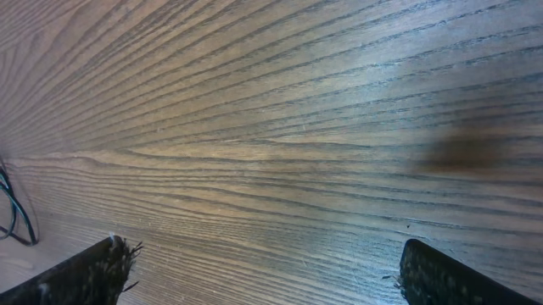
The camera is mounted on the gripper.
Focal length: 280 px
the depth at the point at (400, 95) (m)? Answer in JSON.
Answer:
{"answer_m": 0.121}
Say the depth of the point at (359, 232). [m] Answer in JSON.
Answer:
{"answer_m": 0.144}
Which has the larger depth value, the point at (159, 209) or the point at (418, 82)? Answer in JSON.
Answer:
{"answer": "point at (159, 209)"}
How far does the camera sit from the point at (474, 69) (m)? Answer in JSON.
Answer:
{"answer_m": 0.106}
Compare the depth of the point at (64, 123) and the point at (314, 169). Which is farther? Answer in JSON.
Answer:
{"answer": "point at (64, 123)"}
